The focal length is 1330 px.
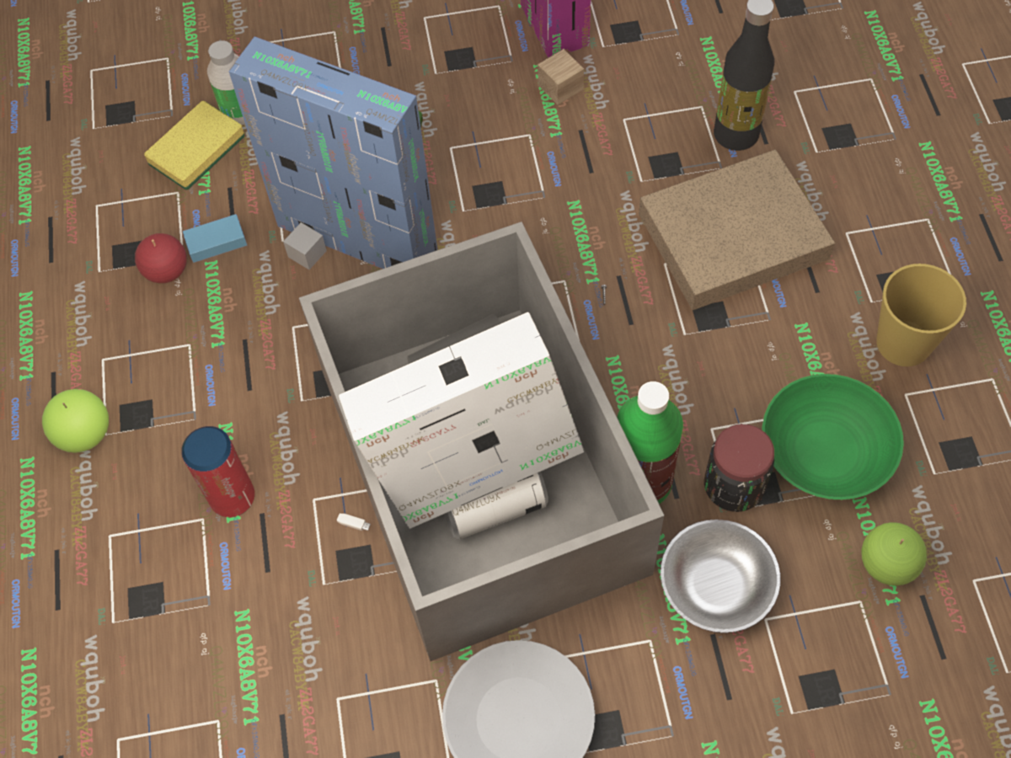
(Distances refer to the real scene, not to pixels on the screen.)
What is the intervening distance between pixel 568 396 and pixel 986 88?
0.74m

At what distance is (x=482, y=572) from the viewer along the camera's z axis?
1467 mm

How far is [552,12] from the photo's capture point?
1.74 m

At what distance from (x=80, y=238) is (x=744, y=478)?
2.926ft

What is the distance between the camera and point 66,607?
1.47m

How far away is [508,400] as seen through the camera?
1.31m

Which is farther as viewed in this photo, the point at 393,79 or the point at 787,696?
the point at 393,79

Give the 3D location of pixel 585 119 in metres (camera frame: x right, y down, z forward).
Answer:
(0.107, -0.344, 1.766)

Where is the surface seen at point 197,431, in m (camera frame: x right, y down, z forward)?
(-0.326, 0.056, 1.414)

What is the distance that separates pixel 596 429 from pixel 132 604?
54.4 centimetres

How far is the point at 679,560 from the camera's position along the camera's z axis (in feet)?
4.78

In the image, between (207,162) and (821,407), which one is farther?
(207,162)

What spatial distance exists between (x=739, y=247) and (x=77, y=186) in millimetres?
855

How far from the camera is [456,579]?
1465mm

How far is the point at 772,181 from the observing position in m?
1.66

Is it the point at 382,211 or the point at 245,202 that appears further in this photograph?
the point at 245,202

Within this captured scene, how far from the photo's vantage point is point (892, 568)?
140.2cm

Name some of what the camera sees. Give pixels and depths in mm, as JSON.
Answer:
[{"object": "box", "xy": [735, 229], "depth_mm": 1630}]
